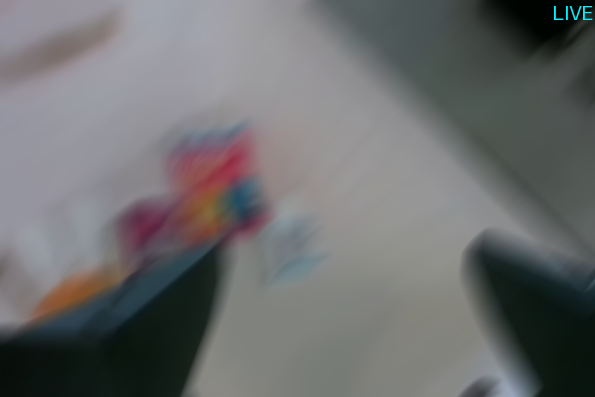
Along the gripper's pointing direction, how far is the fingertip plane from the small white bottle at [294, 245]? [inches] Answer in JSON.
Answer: {"value_in": 10.2}
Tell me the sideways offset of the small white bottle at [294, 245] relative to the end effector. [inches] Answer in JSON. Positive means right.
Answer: {"right_in": -1.8}
